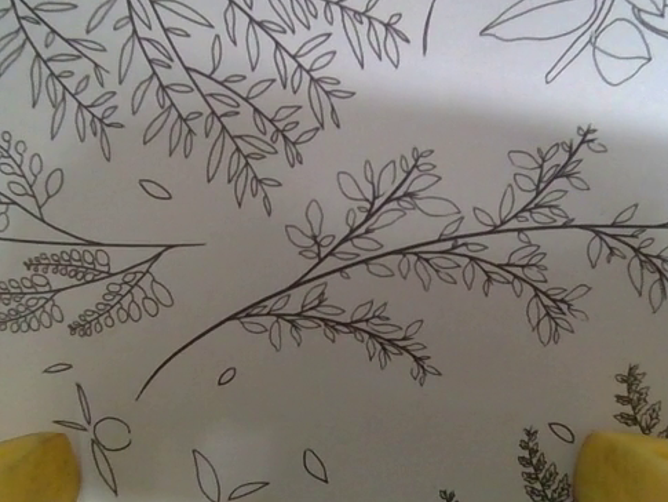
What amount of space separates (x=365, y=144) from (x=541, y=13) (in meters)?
0.034

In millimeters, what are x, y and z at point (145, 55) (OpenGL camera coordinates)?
(-31, 32, -87)

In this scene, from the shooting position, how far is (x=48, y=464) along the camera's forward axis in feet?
0.279

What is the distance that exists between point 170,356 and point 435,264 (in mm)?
48

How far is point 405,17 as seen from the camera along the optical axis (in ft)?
0.278

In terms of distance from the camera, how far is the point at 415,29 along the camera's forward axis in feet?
0.278

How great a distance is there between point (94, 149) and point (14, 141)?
14 mm

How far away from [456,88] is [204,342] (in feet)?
0.194

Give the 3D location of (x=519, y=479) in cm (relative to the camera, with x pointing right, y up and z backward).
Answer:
(3.2, -4.0, -9.3)

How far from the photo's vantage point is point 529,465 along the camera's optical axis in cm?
9.2

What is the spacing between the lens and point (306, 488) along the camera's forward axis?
9.4 centimetres

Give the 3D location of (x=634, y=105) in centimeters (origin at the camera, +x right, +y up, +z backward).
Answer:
(4.7, 2.3, -8.5)

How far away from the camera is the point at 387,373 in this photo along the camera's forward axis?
91 millimetres

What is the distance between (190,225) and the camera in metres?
0.090

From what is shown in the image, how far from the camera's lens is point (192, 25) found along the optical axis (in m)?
0.086

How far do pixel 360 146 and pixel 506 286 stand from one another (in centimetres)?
3.3

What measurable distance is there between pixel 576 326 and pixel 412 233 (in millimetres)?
31

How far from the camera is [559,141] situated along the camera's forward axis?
0.282 ft
